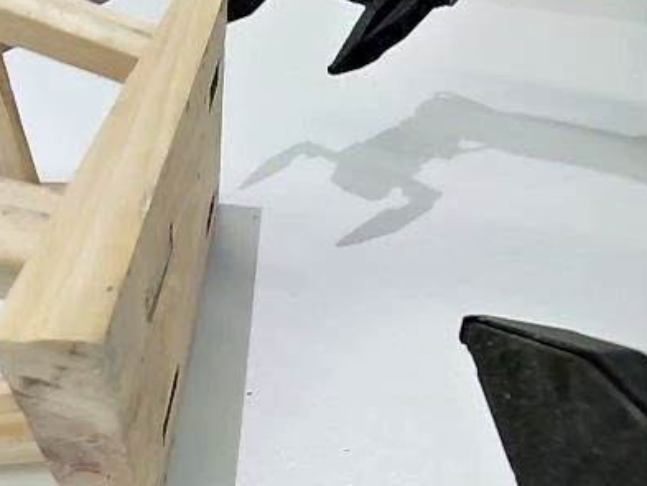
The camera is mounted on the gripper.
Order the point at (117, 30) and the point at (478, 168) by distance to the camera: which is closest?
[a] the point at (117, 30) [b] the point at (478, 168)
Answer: a
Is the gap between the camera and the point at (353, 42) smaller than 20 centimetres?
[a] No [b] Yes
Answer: a
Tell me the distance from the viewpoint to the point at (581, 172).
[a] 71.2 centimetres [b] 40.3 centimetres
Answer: b
